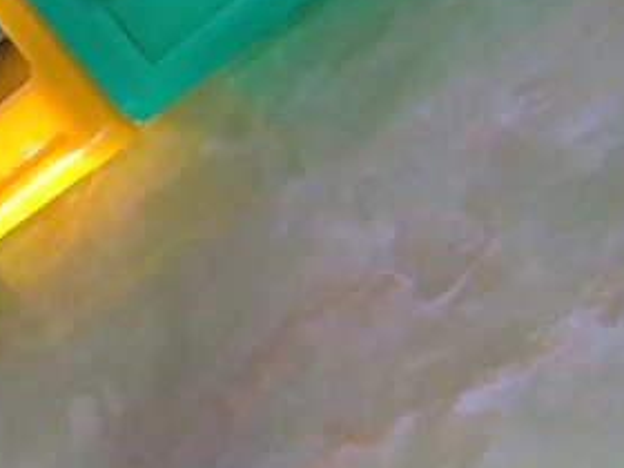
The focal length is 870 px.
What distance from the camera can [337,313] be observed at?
0.21 m

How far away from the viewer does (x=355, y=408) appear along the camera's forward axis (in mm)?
199

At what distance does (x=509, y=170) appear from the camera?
195 mm

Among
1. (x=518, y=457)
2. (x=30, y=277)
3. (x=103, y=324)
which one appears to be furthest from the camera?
(x=30, y=277)

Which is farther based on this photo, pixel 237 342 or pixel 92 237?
pixel 92 237

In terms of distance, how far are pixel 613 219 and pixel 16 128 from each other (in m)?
0.15

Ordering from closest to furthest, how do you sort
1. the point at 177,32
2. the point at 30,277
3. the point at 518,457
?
the point at 518,457
the point at 177,32
the point at 30,277

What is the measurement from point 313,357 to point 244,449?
0.097ft

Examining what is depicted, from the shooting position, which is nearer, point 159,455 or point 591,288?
point 591,288

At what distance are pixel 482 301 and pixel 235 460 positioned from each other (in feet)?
0.24

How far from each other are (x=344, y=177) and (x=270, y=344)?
1.79 inches

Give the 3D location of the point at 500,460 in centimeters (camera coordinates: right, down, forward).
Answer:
(3.8, 4.6, 17.7)

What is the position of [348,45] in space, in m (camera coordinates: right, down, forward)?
(0.009, -0.048, 0.232)

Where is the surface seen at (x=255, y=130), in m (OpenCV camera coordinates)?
(-0.016, -0.028, 0.242)

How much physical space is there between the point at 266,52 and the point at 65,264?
0.09 metres

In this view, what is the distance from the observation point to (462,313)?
19.1 centimetres

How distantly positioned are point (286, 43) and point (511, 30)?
2.56 inches

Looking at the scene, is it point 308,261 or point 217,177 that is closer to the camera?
point 308,261

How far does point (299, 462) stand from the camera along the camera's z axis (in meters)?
0.20

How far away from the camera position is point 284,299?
0.722 feet

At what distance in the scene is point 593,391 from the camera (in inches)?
6.74

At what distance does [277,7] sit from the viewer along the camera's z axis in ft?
0.69

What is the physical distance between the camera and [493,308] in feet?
0.62
